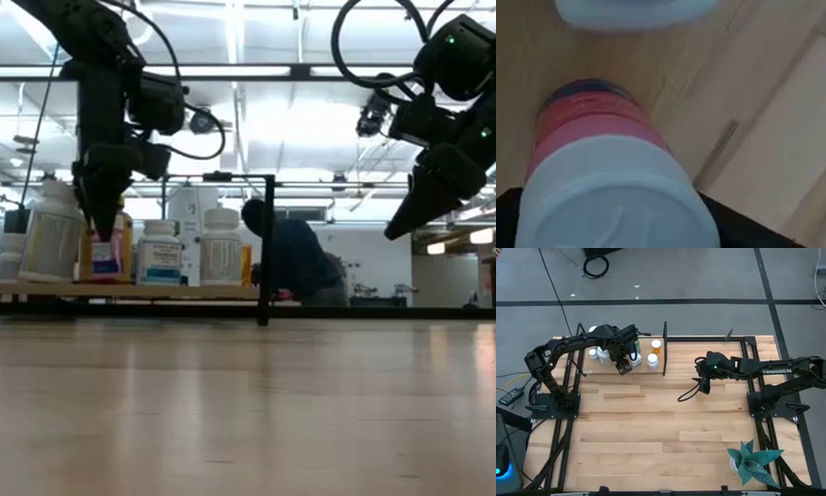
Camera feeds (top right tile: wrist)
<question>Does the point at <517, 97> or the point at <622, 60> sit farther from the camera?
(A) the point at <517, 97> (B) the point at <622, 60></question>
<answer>(B) the point at <622, 60></answer>
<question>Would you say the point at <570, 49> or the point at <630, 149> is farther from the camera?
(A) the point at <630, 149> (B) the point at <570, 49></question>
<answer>(B) the point at <570, 49></answer>
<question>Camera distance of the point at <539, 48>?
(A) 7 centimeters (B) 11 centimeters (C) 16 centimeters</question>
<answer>(C) 16 centimeters</answer>
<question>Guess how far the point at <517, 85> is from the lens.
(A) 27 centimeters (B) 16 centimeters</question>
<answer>(B) 16 centimeters</answer>
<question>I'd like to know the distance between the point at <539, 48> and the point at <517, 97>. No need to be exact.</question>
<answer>2 centimeters</answer>
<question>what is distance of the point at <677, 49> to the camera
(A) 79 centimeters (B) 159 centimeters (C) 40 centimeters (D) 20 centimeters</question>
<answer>(D) 20 centimeters</answer>
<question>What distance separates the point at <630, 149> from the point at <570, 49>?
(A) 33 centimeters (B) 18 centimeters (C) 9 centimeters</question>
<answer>(C) 9 centimeters</answer>
